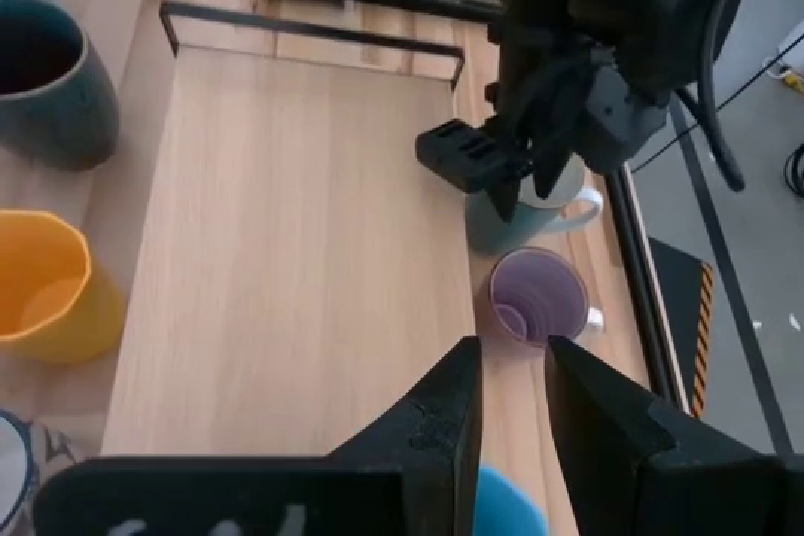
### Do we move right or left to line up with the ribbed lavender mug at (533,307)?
Right

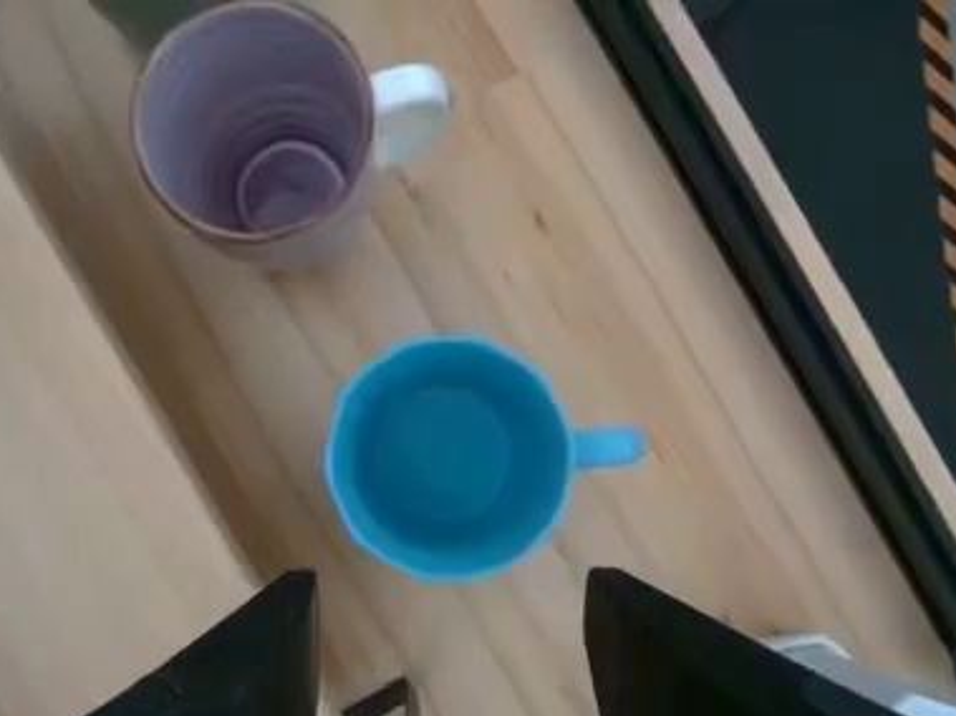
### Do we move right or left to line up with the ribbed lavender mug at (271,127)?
Left

